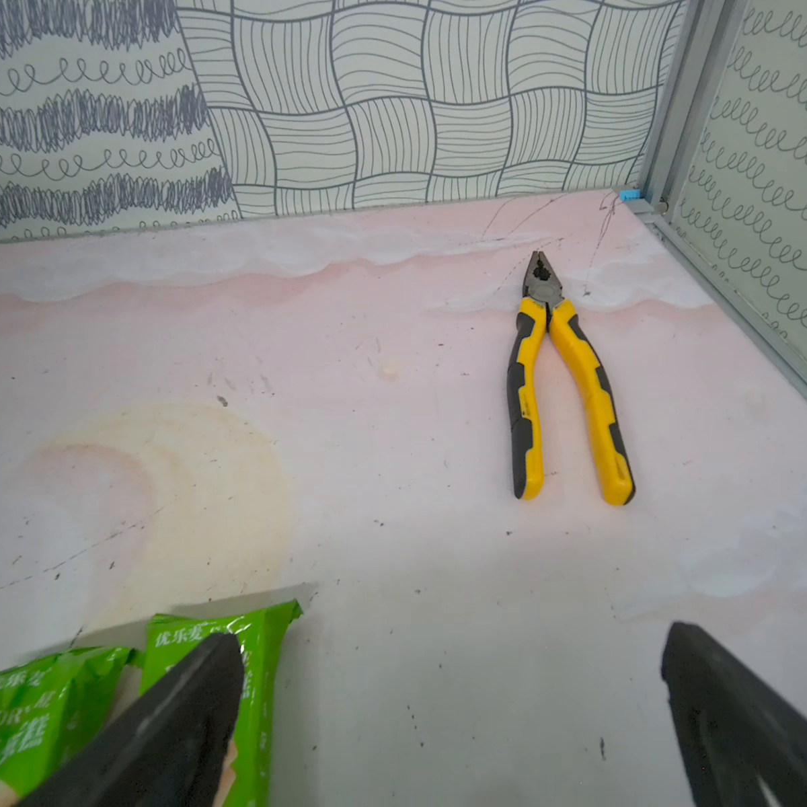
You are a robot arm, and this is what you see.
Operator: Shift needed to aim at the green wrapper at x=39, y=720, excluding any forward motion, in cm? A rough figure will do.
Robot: 12cm left, then 5cm down.
